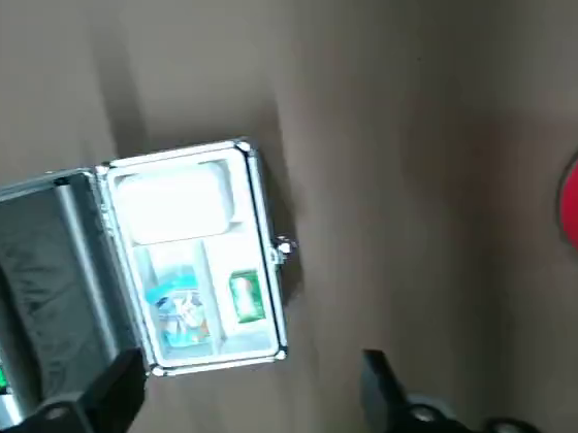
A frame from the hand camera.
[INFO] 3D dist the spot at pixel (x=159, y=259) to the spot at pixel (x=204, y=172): 126 mm
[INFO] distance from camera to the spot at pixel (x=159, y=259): 460 mm
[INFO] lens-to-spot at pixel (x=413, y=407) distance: 101 mm
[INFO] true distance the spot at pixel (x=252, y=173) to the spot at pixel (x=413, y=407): 326 mm
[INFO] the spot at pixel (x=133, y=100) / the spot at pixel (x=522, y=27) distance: 487 mm
